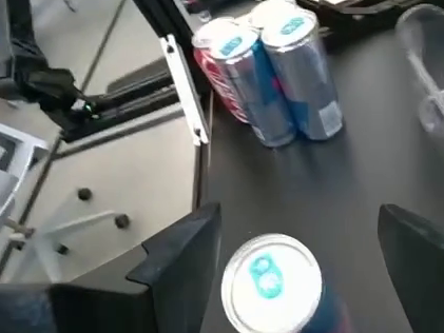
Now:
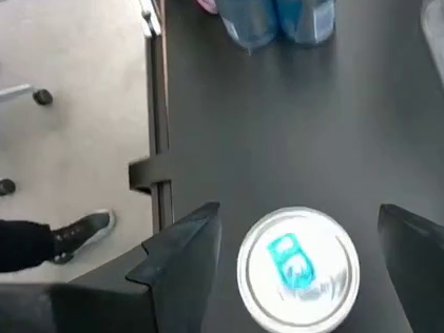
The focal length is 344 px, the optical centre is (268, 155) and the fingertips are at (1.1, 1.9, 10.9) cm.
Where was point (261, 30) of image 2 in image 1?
[282, 131]
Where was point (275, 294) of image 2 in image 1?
[253, 307]
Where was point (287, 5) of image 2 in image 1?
[298, 109]
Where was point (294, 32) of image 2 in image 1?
[308, 130]
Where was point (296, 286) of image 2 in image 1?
[269, 298]
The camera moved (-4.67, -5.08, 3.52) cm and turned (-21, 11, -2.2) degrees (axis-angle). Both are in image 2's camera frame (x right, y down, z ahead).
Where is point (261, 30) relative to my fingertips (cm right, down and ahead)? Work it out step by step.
In image 1: (282, 131)
Lens distortion: small
With the camera's turn undone = (282, 131) rotated by (21, -11, 2.2) degrees = (216, -8)
Shift in x = 216 - 261 = -45 px
Pixels from centre = 216 - 268 = -52 px
Depth = (focal length · move right - pixels from centre · move ahead) / shift = (344 · (-4.67) - (-52) · 3.52) / (-45) = (-1606.48 - (-183.04)) / (-45) = -1423.44 / (-45) = 31.6 cm
Right of the camera ≈ -0.7 cm
Down from the camera ≈ -11.6 cm
From the fingertips = (right, down, depth) - fingertips = (-0.7, -11.6, 31.6) - (1.1, 1.9, 10.9) = (-1.8, -13.5, 20.7) cm
Would the fingertips close on that exact spot? no
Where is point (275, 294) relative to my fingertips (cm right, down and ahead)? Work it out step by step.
In image 1: (253, 307)
Lens distortion: small
With the camera's turn undone = (253, 307) rotated by (21, -11, 2.2) degrees = (186, 172)
Shift in y = 172 - 294 = -122 px
Pixels from centre = 172 - 155 = 17 px
Depth = (focal length · move down - pixels from centre · move ahead) / shift = (344 · (-5.08) - 17 · 3.52) / (-122) = (-1747.52 - 59.84) / (-122) = -1807.36 / (-122) = 14.8 cm
Right of the camera = (x - centre x) · depth / focal length = (275 - 268) · 14.8 / 344 = 0.3 cm
Down from the camera = (y - centre y) · depth / focal length = (294 - 155) · 14.8 / 344 = 6.0 cm
From the fingertips = (right, down, depth) - fingertips = (0.3, 6.0, 14.8) - (1.1, 1.9, 10.9) = (-0.8, 4.1, 3.9) cm
Would the fingertips close on that exact spot? no
